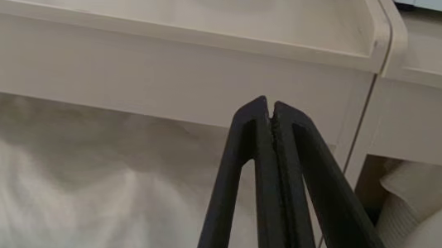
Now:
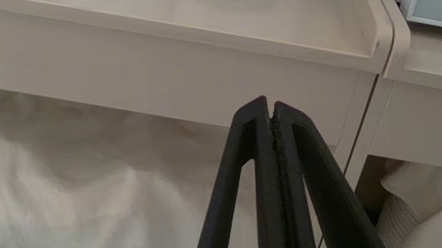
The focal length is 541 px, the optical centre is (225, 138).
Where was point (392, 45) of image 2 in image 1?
[390, 44]
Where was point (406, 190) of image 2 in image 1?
[406, 189]
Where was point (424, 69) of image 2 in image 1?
[421, 68]
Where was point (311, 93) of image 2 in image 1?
[310, 93]
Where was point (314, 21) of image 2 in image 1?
[312, 22]
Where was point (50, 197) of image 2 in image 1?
[51, 199]
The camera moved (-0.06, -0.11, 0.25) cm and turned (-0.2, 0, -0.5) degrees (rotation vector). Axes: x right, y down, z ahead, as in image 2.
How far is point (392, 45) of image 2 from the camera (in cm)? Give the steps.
In image 1: (390, 44)
Lens distortion: small
Corrected for the turn = (390, 44) rotated by (0.2, 0, 0.5) degrees = (391, 43)
Parallax in y = 43 − 45 = -2 px, too small to triangulate
Depth ≈ 48.7 cm
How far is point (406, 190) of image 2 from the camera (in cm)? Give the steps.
In image 1: (406, 189)
Lens distortion: small
Corrected for the turn = (406, 189) rotated by (0.2, 0, 0.5) degrees = (405, 189)
Parallax in x = 405 − 406 = -1 px, too small to triangulate
Depth ≈ 78.6 cm
